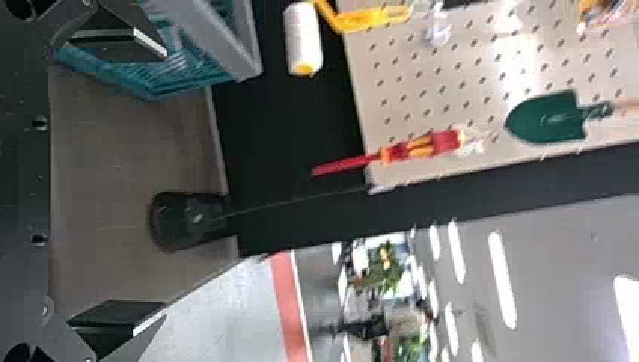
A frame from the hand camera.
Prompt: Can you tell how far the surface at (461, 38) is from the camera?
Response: 0.481 m

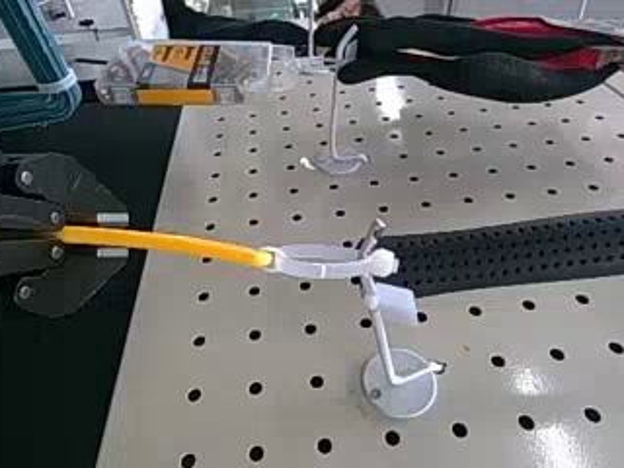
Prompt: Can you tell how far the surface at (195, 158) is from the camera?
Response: 0.341 m

